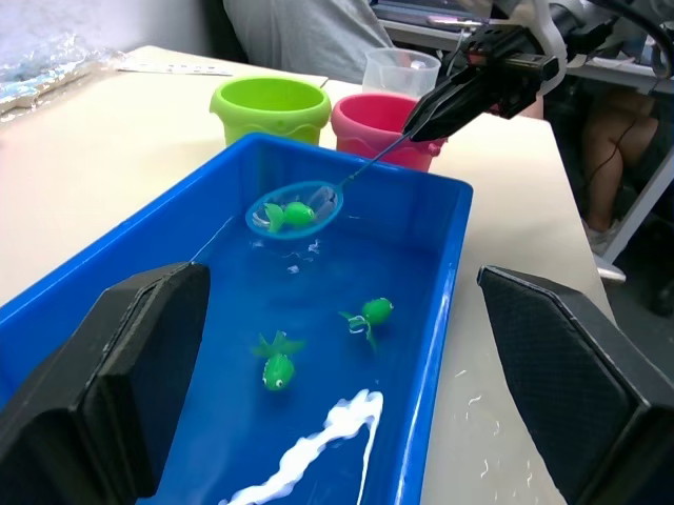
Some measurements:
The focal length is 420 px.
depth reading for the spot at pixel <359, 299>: 11.1 inches
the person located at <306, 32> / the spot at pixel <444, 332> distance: 32.0 inches
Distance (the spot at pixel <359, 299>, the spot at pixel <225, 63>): 24.1 inches
